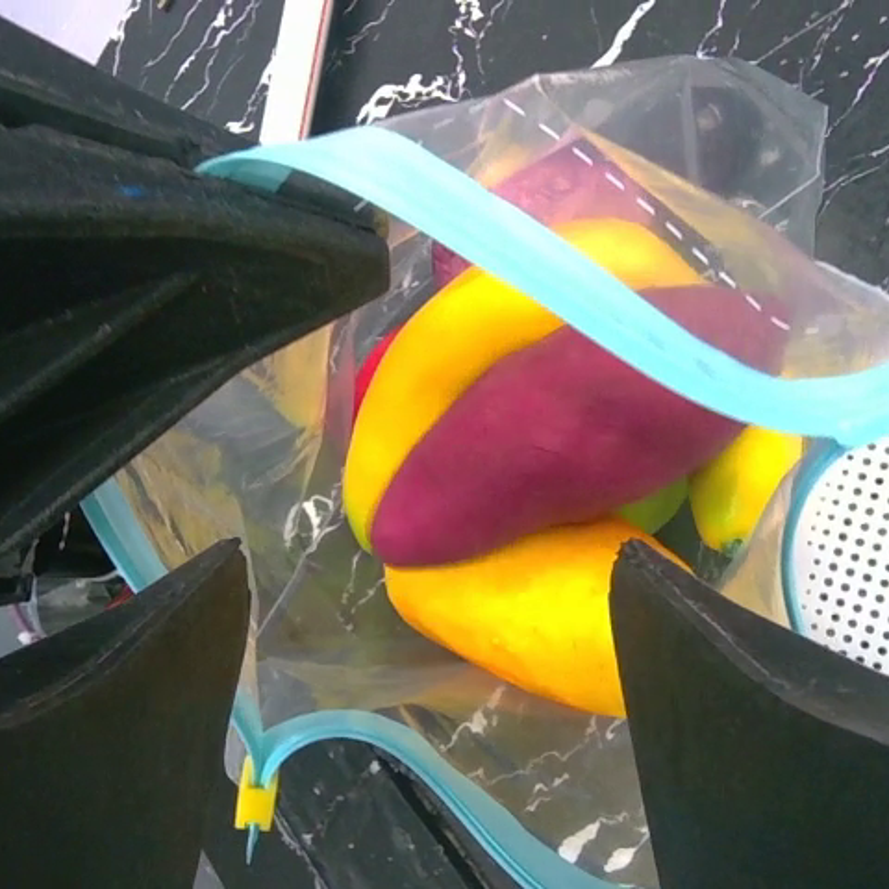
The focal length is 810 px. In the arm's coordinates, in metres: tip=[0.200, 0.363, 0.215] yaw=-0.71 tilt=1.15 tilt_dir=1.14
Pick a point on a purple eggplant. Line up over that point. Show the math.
Purple eggplant: pixel (560, 445)
Spot straight below the gripper: (565, 569)
Gap right in the picture ~ 0.008 m
Gap up in the picture ~ 0.027 m
Picture right, in the arm's axes = (cos(yaw), sin(yaw)) = (cos(-0.71), sin(-0.71)) = (0.758, -0.652)
Picture up, in the arm's axes = (-sin(yaw), cos(yaw)) = (0.652, 0.758)
Move = gap right * picture right + gap up * picture up = 0.008 * (0.758, -0.652) + 0.027 * (0.652, 0.758) = (0.024, 0.015) m
Goal = tip + move = (0.200, 0.363) + (0.024, 0.015) = (0.224, 0.378) m
Distance to move = sqrt(0.024**2 + 0.015**2) = 0.028 m
Lined up already (within 0.02 m)? 0.028 >= 0.02, so no
